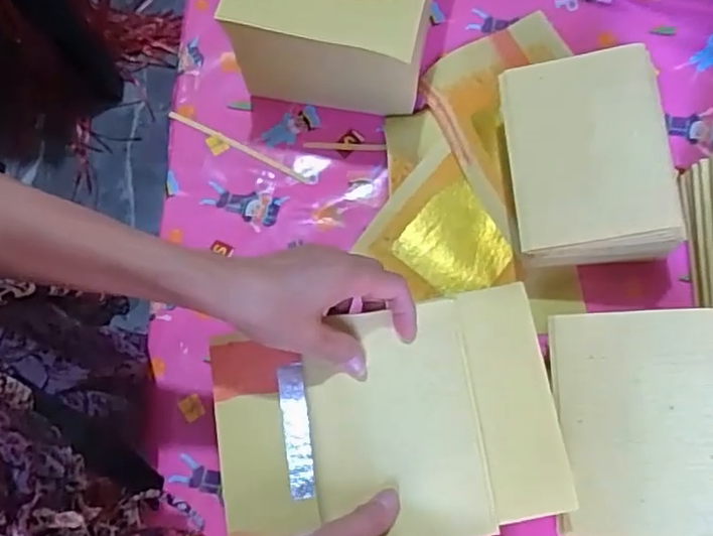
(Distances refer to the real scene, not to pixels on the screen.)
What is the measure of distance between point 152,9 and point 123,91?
27.6 cm

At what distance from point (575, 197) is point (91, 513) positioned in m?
0.403

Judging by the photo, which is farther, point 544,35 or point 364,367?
point 544,35

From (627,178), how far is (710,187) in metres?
0.116

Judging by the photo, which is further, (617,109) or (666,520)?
(617,109)

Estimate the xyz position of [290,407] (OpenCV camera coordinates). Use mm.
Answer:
(-46, 98, 449)

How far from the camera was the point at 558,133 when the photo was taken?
20.54 inches

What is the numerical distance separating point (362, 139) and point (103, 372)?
12.29 inches

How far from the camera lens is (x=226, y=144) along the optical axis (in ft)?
2.027

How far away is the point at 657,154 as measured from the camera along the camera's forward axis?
19.07 inches

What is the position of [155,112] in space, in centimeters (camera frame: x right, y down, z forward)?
(-46.1, -35.7, 147.0)

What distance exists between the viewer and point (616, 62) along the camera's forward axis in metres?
0.510

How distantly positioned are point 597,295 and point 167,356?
0.388 m

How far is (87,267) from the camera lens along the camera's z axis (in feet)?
1.201

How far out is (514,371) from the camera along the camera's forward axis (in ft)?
1.447

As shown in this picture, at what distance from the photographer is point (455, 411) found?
441 mm

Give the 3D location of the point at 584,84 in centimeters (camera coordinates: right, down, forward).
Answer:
(18.5, -14.9, 51.9)

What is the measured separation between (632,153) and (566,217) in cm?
6.8

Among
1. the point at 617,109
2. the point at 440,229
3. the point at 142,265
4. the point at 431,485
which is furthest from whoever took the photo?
the point at 440,229

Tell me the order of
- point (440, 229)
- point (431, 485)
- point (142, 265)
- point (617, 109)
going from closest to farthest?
point (142, 265) → point (431, 485) → point (617, 109) → point (440, 229)

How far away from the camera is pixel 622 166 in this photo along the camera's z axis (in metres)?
0.496

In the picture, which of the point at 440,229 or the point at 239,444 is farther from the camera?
the point at 440,229

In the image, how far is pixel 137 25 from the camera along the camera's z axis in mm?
1523
